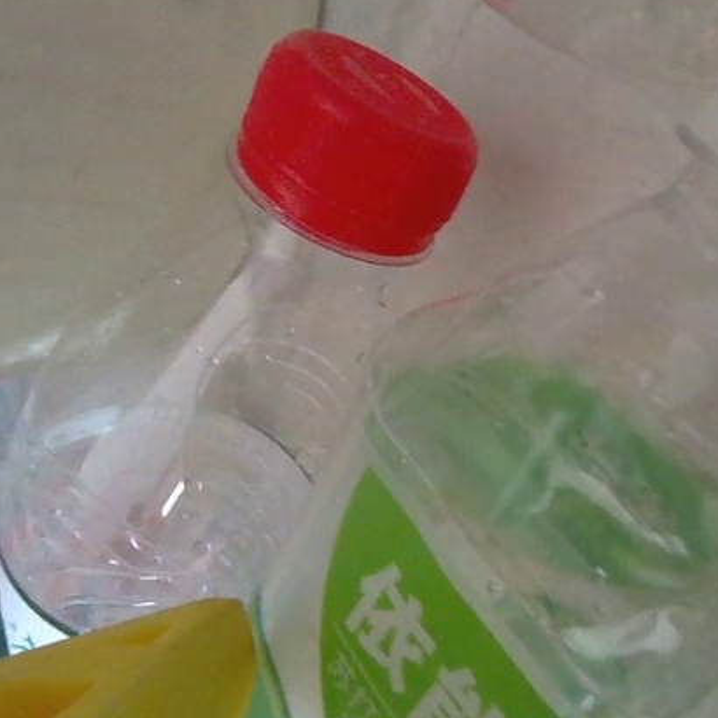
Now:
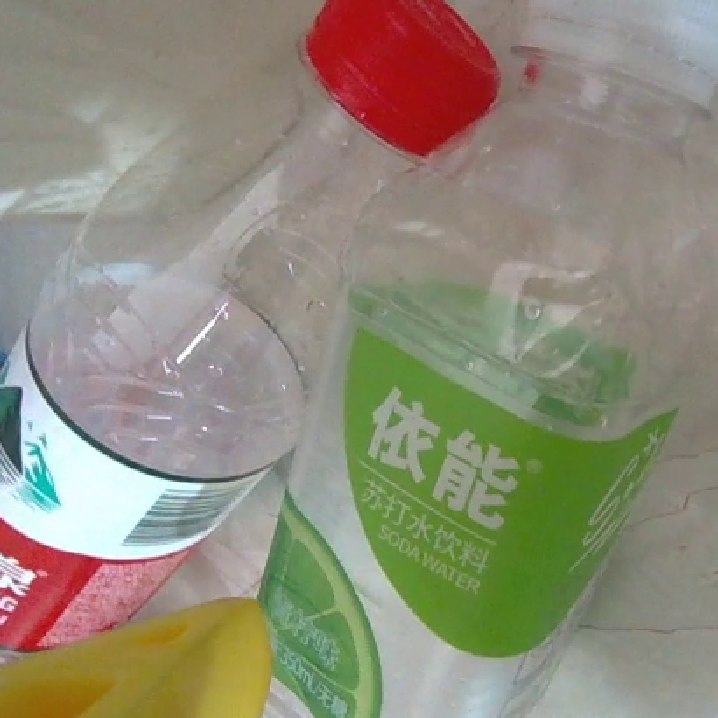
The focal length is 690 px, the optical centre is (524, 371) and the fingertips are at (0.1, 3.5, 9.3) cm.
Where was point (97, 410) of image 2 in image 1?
[75, 606]
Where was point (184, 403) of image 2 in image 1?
[170, 585]
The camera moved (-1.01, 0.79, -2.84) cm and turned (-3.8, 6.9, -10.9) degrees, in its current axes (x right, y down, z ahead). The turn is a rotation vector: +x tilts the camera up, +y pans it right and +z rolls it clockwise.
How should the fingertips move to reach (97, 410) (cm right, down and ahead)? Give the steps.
In image 1: (75, 606)
Lens distortion: small
Corrected for the turn = (75, 606) rotated by (3.8, -6.9, 10.9) degrees = (-81, 473)
Parallax in x = -81 - 97 = -178 px
Pixels from centre = -81 - 524 = -605 px
Depth = (focal length * move right - pixels from centre * move ahead) / parallax = (690 * (-1.01) - (-605) * (-2.84)) / (-178) = (-696.9 - 1718.2) / (-178) = -2415.1 / (-178) = 13.6 cm
Right of the camera = (x - centre x) * depth / focal length = (97 - 524) * 13.6 / 690 = -8.4 cm
Down from the camera = (y - centre y) * depth / focal length = (410 - 371) * 13.6 / 690 = 0.8 cm
Offset = (right, down, depth) - fingertips = (-8.4, 0.8, 13.6) - (0.1, 3.5, 9.3) = (-8.5, -2.7, 4.3) cm
Between the fingers? no
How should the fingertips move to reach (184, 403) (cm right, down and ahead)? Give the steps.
In image 1: (170, 585)
Lens distortion: small
Corrected for the turn = (170, 585) rotated by (3.8, -6.9, 10.9) degrees = (32, 468)
Parallax in x = 32 - 184 = -152 px
Pixels from centre = 32 - 524 = -492 px
Depth = (focal length * move right - pixels from centre * move ahead) / parallax = (690 * (-1.01) - (-492) * (-2.84)) / (-152) = (-696.9 - 1397.28) / (-152) = -2094.18 / (-152) = 13.8 cm
Right of the camera = (x - centre x) * depth / focal length = (184 - 524) * 13.8 / 690 = -6.8 cm
Down from the camera = (y - centre y) * depth / focal length = (403 - 371) * 13.8 / 690 = 0.6 cm
Offset = (right, down, depth) - fingertips = (-6.8, 0.6, 13.8) - (0.1, 3.5, 9.3) = (-6.9, -2.9, 4.5) cm
Between the fingers? no
